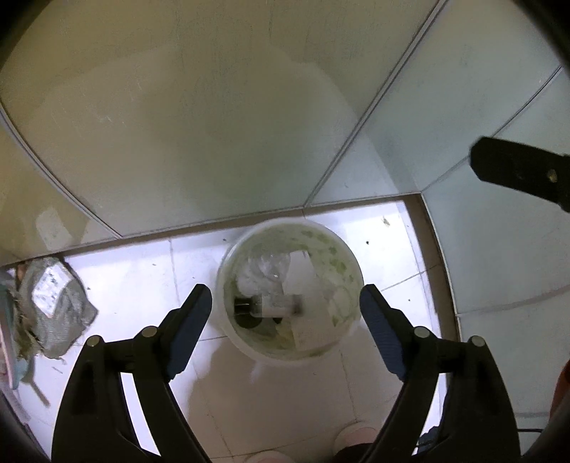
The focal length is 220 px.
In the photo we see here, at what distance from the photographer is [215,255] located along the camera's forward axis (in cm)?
37.3

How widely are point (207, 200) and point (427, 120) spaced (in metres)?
0.307

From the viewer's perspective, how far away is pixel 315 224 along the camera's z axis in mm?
258

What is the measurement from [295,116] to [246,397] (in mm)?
433

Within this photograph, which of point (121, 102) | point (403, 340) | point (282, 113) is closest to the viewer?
point (403, 340)

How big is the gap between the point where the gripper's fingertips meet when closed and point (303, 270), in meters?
0.157

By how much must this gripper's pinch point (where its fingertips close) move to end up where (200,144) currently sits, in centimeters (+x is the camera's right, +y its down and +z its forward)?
(-7.7, -11.2, 4.6)

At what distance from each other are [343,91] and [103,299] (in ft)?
1.610

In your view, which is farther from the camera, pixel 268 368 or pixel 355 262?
pixel 268 368

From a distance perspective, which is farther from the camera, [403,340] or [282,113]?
[282,113]

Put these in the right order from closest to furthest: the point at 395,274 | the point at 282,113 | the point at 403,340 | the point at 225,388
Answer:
the point at 403,340 → the point at 282,113 → the point at 225,388 → the point at 395,274

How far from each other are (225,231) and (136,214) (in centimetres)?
17.0

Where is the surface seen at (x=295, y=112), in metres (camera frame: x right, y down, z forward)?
(0.009, -0.101, 0.170)

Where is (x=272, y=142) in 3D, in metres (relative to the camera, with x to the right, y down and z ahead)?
(-0.013, -0.086, 0.203)

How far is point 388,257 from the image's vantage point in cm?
45.7

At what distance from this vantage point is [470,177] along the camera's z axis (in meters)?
0.336

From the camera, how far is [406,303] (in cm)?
43.5

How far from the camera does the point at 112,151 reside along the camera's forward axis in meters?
0.138

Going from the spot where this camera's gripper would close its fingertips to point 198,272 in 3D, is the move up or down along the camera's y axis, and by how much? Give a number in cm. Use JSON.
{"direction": "down", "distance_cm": 4.1}

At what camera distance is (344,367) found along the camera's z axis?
0.363 meters

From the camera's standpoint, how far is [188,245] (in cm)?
36.8

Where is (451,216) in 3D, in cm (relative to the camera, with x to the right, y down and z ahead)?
(39.2, -3.0, 40.9)

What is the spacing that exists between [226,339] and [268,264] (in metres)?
0.176

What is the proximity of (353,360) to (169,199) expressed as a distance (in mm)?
432

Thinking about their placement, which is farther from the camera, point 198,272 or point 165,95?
point 198,272

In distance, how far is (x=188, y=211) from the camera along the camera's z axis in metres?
0.294

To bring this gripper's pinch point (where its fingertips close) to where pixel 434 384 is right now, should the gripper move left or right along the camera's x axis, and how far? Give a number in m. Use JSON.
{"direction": "right", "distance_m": 0.046}
